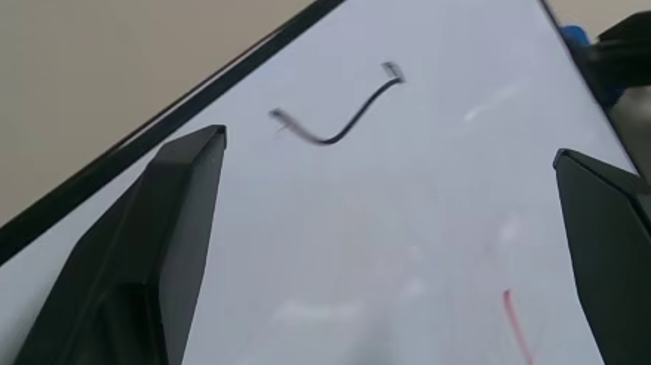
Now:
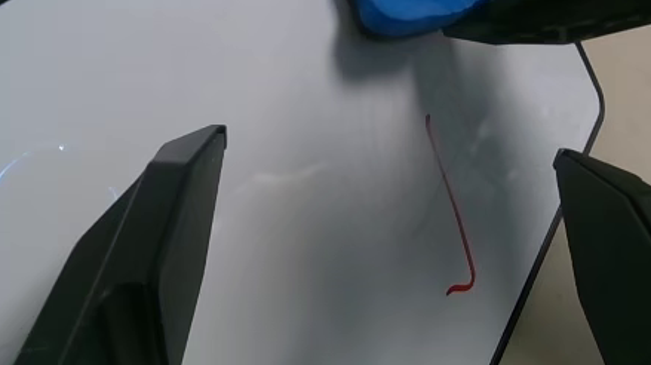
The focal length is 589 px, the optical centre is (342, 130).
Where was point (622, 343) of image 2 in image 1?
on the gripper
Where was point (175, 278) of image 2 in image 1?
on the gripper
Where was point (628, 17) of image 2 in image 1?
moved
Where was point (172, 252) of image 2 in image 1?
on the gripper
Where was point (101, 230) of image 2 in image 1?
on the gripper
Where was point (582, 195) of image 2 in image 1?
on the gripper
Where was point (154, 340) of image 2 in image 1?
on the gripper
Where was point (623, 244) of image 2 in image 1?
on the gripper
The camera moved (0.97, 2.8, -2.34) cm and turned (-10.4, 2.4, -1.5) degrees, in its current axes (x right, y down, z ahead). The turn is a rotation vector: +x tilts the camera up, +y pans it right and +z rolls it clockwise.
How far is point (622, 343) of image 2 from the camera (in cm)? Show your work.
Same point in image 1: it moves with the camera, so can't triangulate
Depth ~ 9.6 cm
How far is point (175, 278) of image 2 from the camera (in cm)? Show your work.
Same point in image 1: it moves with the camera, so can't triangulate
Depth ~ 8.9 cm
